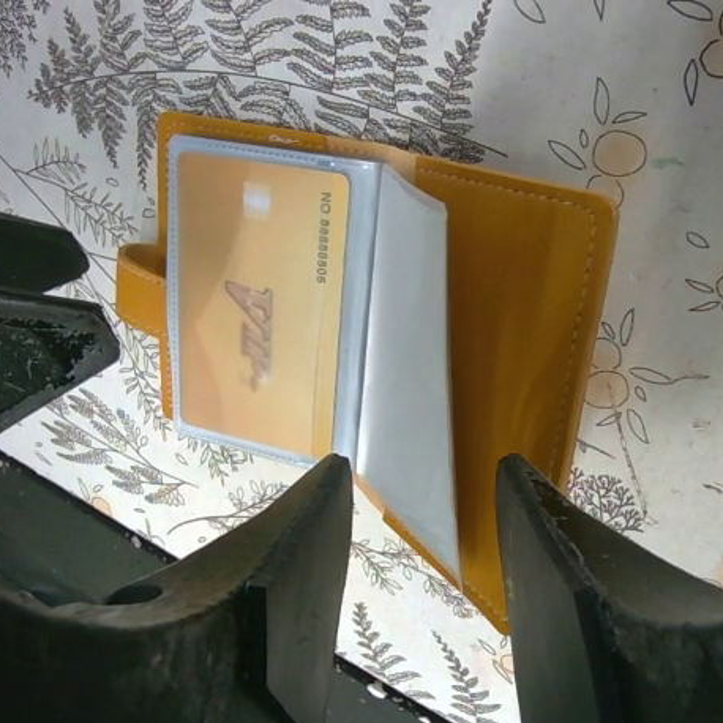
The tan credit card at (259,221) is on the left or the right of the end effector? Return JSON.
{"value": "left"}
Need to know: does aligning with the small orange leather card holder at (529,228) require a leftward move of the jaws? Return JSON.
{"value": false}
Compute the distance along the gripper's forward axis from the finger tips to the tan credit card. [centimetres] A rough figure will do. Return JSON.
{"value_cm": 8}
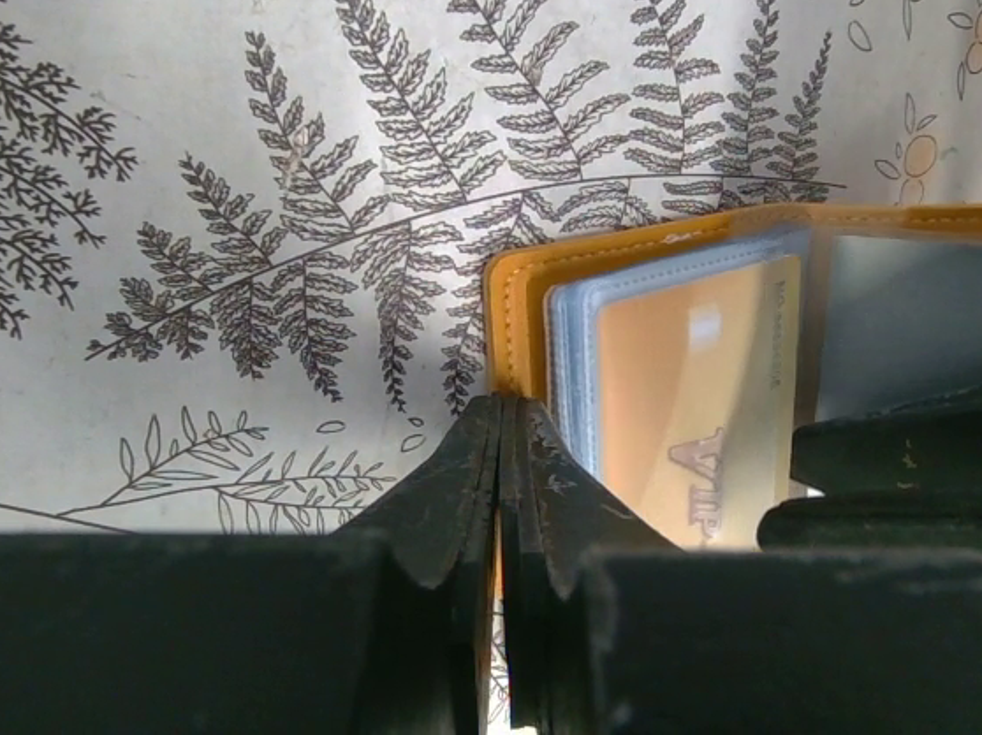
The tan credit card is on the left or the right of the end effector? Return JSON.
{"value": "right"}
